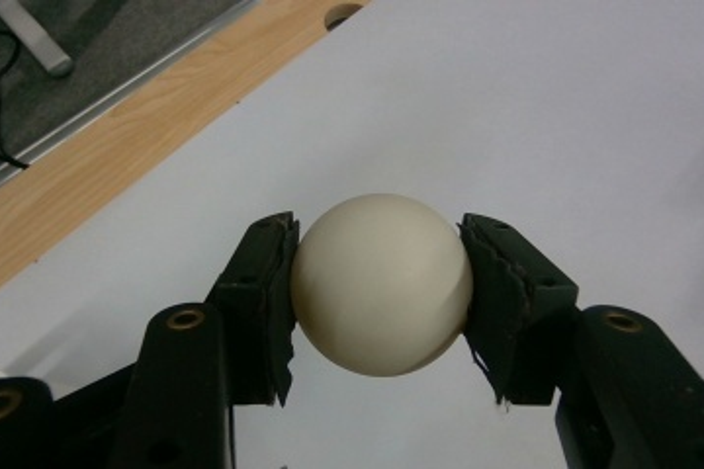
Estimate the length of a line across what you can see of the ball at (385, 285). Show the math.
Actual span: about 3.9 cm
Edges: (292, 285), (472, 285)
Span in the image = 472 - 292 = 180 px
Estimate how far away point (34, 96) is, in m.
1.201
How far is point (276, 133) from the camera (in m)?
0.353
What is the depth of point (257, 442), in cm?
26.4
